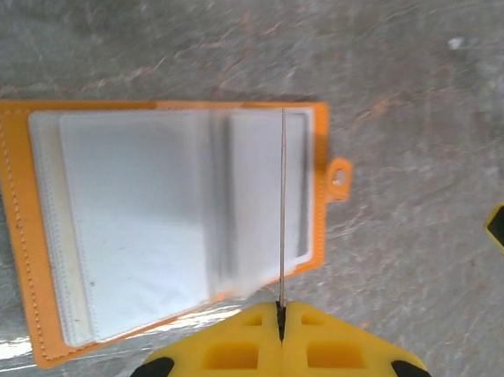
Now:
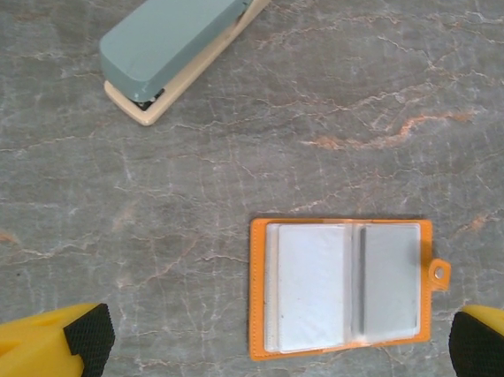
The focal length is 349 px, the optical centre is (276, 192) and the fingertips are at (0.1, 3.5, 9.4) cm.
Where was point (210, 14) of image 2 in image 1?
out of view
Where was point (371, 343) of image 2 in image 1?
[248, 287]
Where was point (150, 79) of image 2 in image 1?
out of view
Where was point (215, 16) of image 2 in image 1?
out of view
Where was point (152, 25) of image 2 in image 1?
out of view
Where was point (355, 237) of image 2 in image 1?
[215, 132]
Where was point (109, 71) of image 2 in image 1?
out of view
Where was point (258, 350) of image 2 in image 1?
[53, 350]
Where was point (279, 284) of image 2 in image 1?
[77, 229]
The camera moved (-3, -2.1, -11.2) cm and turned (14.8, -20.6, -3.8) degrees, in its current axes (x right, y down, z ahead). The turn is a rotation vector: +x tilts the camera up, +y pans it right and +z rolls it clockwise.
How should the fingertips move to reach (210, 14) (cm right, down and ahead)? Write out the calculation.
Same point in image 1: out of view, so can't triangulate
Depth ≈ 20.4 cm
Right of the camera = (x - centre x) × depth / focal length = (210 - 276) × 20.4 / 349 = -3.9 cm
Down from the camera = (y - centre y) × depth / focal length = (14 - 192) × 20.4 / 349 = -10.4 cm
Offset = (right, down, depth) - fingertips = (-3.9, -10.4, 20.4) - (0.1, 3.5, 9.4) = (-4.0, -13.9, 11.0) cm
Between the fingers? no
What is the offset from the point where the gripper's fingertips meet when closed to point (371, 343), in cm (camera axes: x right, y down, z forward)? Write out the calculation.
Same point in image 1: (248, 287)
Lens distortion: small
With the camera's turn undone = (248, 287) rotated by (-14.8, 20.6, 3.8) degrees = (370, 402)
Disparity in y = 402 - 343 = 59 px
Pixels from centre = 402 - 192 = 210 px
Depth = (focal length × move down - pixels from centre × move ahead) / disparity = (349 × (-2.1) - 210 × (-11.2)) / 59 = (-732.9 - (-2352)) / 59 = 1619.1 / 59 = 27.4 cm
Right of the camera ≈ 7.5 cm
Down from the camera ≈ 12.1 cm
Offset = (right, down, depth) - fingertips = (7.5, 12.1, 27.4) - (0.1, 3.5, 9.4) = (7.4, 8.6, 18.0) cm
Between the fingers? no
